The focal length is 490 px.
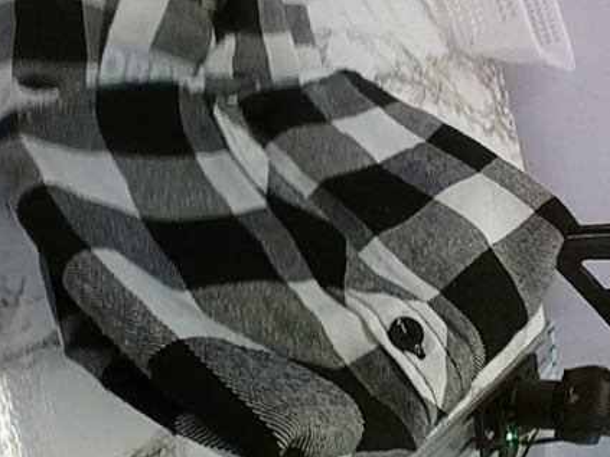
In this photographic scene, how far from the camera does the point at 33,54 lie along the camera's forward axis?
0.188 m

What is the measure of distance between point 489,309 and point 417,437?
0.069 metres

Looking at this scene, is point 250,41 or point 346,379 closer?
point 346,379

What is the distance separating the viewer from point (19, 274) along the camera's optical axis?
19.1cm

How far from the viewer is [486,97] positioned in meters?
0.596

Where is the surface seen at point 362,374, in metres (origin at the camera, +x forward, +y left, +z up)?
(0.138, -0.017, -0.043)

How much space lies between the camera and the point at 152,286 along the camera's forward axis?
140 millimetres

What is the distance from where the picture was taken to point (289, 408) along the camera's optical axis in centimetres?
10.0

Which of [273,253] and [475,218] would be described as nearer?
[273,253]

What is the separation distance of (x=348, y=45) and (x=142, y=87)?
0.727 ft

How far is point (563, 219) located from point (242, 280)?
167mm

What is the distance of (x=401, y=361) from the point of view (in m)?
0.150

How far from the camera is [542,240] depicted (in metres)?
0.214

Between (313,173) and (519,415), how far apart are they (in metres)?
0.457

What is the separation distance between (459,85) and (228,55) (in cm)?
35.7

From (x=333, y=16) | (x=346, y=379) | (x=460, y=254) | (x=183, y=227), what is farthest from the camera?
(x=333, y=16)

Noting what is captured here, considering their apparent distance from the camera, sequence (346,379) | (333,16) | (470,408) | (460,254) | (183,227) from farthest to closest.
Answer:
(470,408) → (333,16) → (460,254) → (183,227) → (346,379)

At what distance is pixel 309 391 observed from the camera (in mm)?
110

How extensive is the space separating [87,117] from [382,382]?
15.7 centimetres

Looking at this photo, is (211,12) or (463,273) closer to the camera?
(463,273)

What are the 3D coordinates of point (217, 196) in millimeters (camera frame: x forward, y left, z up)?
(197, 36, 13)

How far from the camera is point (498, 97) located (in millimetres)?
630

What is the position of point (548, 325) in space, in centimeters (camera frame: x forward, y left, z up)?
(69.3, -38.4, -15.2)
